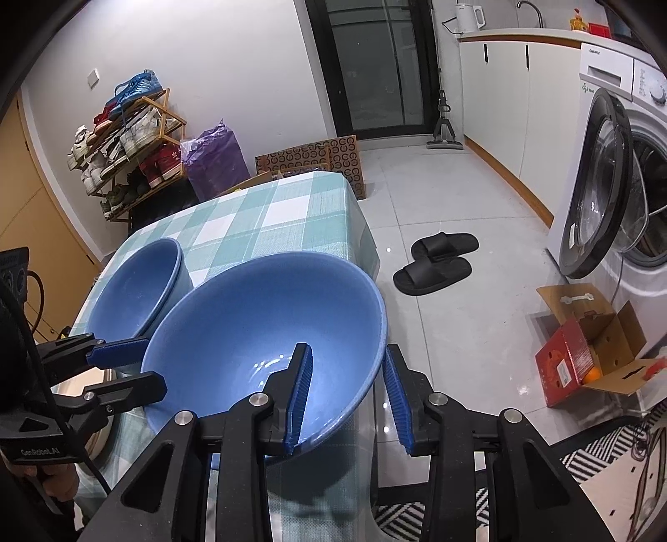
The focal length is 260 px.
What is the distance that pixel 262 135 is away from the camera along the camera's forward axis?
3.308ft

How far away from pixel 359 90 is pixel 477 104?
2.587 ft

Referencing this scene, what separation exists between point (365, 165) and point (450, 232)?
81.9 cm

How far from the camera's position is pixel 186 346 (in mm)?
171

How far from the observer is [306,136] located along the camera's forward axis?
1038 mm

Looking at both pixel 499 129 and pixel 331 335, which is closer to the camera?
pixel 331 335

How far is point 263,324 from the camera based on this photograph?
214 mm

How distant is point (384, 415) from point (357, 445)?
1.538ft

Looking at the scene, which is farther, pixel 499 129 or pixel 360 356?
pixel 499 129

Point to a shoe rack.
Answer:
[125,142]

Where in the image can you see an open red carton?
(584, 355)

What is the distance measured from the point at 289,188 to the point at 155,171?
2.976ft

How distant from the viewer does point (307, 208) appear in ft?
1.307

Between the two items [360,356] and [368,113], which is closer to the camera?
[360,356]

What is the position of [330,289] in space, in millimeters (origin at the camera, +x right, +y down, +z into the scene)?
(-11, 0, 190)

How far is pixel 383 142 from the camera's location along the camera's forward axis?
1628 mm

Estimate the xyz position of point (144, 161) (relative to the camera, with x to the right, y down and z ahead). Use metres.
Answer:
(-0.899, -0.569, 0.771)

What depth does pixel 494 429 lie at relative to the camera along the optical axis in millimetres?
66

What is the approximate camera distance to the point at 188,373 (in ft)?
0.526
